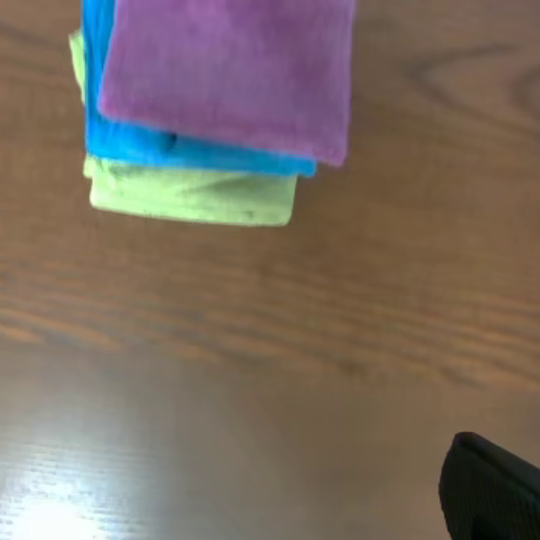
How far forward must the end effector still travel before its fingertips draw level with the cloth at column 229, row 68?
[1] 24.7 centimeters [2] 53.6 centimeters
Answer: 1
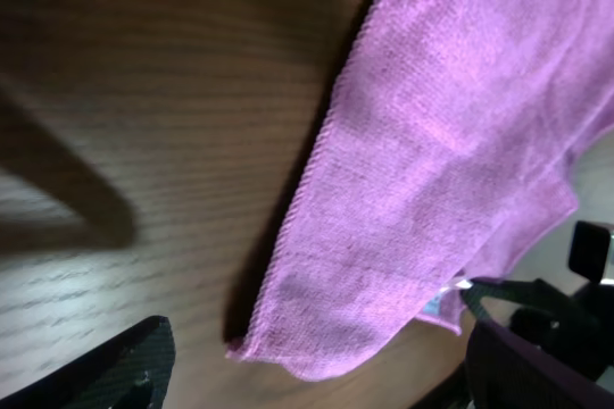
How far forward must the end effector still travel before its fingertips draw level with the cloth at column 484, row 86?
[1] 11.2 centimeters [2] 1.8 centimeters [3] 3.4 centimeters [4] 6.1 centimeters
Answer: 1
